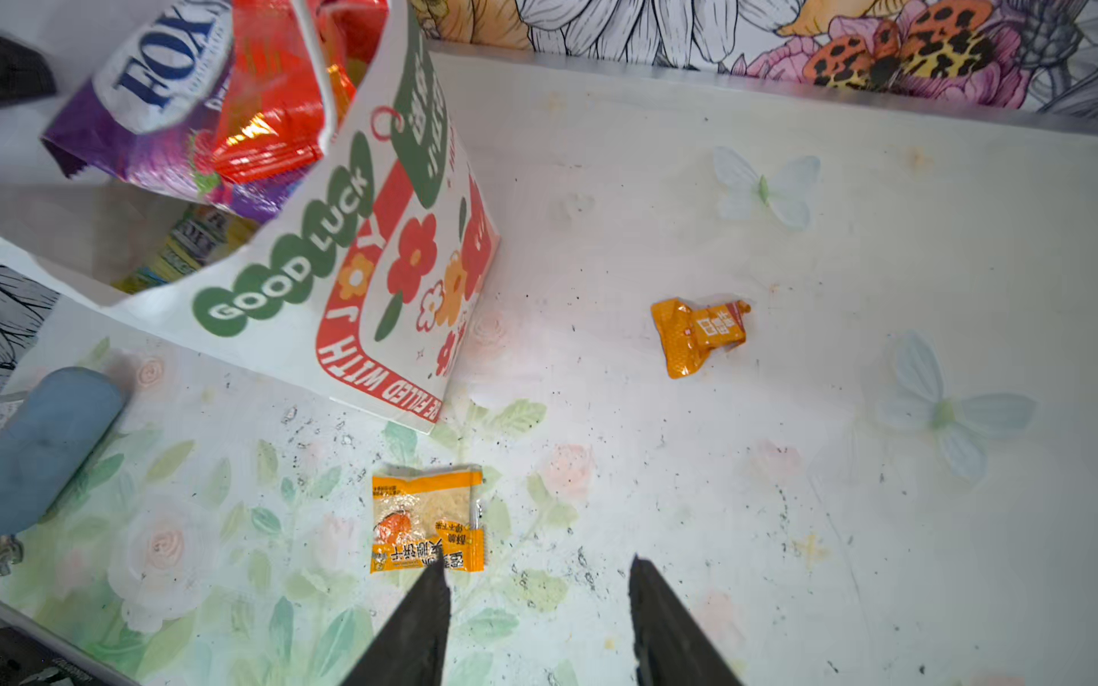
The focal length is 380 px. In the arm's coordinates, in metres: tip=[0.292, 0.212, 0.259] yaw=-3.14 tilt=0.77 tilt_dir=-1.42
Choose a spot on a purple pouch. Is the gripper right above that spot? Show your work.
Purple pouch: pixel (135, 124)
Going straight down, the gripper lands at: (575, 512)
Offset right in the picture ≈ -0.185 m
Offset up in the picture ≈ 0.170 m
Picture right, in the arm's axes = (cos(yaw), sin(yaw)) = (cos(-3.14), sin(-3.14)) = (-1.000, -0.002)
Picture up, in the arm's axes = (-sin(yaw), cos(yaw)) = (0.002, -1.000)
Move = offset right × picture right + offset up × picture up = -0.185 × (-1.000, -0.002) + 0.170 × (0.002, -1.000) = (0.185, -0.170) m
Target = tip + move = (0.292, 0.212) + (0.185, -0.170) = (0.477, 0.042) m
Length of the move = √(0.185² + (-0.170)²) = 0.251 m
Lined up (within 0.02 m)? 0.251 ≥ 0.02, so no
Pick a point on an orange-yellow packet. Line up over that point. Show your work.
Orange-yellow packet: pixel (692, 332)
Going straight down, the gripper lands at: (575, 512)
Offset right in the picture ≈ 0.109 m
Offset up in the picture ≈ 0.145 m
Picture right, in the arm's axes = (cos(yaw), sin(yaw)) = (cos(-3.14), sin(-3.14)) = (-1.000, -0.002)
Picture up, in the arm's axes = (-sin(yaw), cos(yaw)) = (0.002, -1.000)
Move = offset right × picture right + offset up × picture up = 0.109 × (-1.000, -0.002) + 0.145 × (0.002, -1.000) = (-0.109, -0.145) m
Target = tip + move = (0.292, 0.212) + (-0.109, -0.145) = (0.183, 0.067) m
Length of the move = √((-0.109)² + (-0.145)²) = 0.181 m
Already lined up (within 0.02 m)? 0.181 ≥ 0.02, so no
